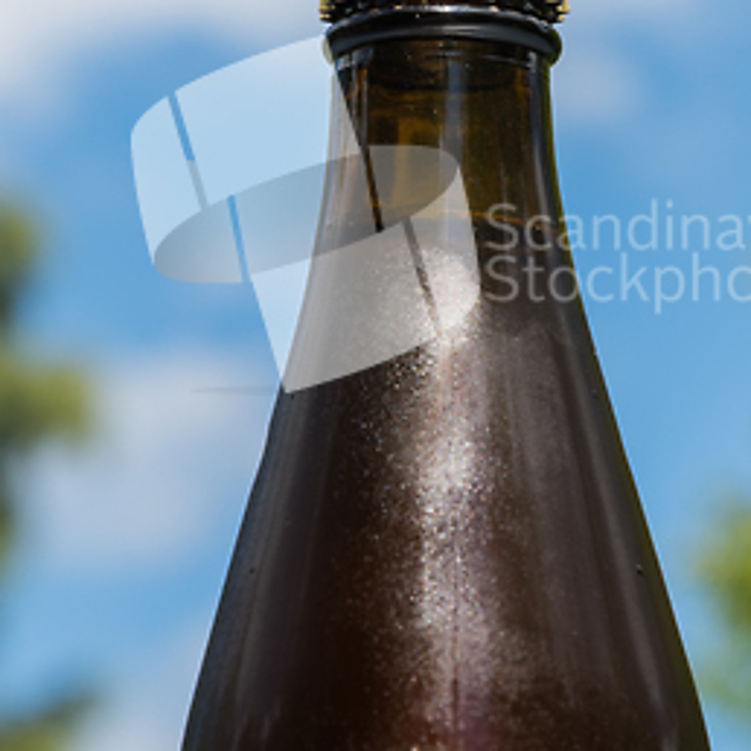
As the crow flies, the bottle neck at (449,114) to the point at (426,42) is 0.9cm.
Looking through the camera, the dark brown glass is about 27.1cm away.
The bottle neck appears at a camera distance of 29.1cm.
